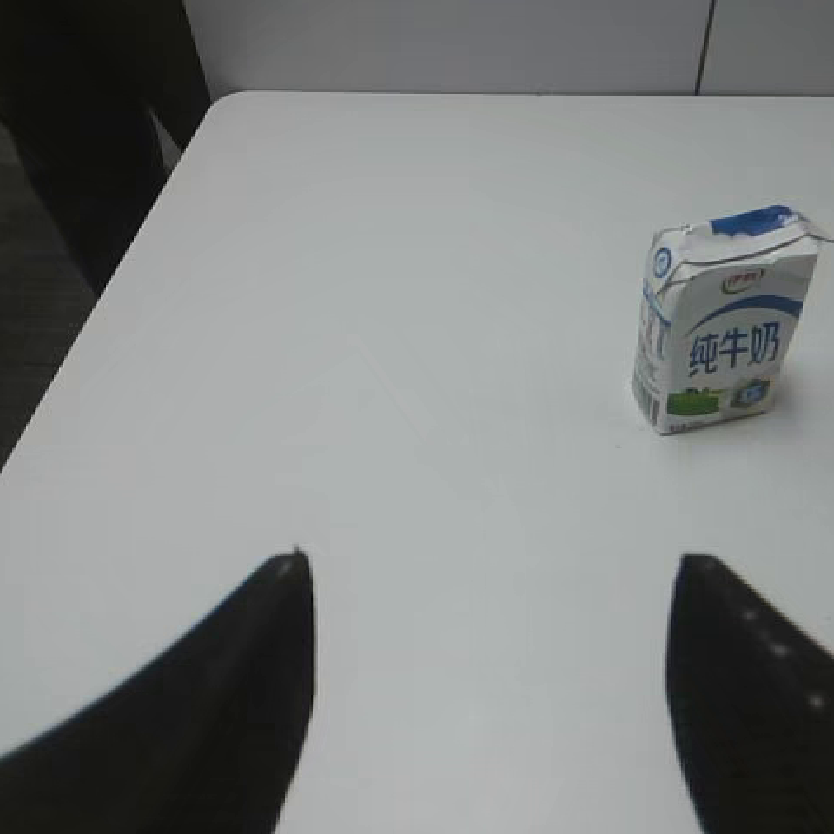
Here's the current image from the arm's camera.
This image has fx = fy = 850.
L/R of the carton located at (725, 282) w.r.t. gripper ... right
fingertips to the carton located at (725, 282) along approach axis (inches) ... 10.8
